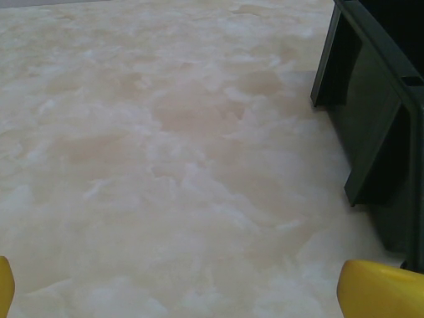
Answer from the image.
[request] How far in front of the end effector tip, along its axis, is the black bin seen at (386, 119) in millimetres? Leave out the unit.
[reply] 70
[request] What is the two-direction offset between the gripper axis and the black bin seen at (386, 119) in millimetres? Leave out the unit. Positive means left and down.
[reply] [-95, -22]
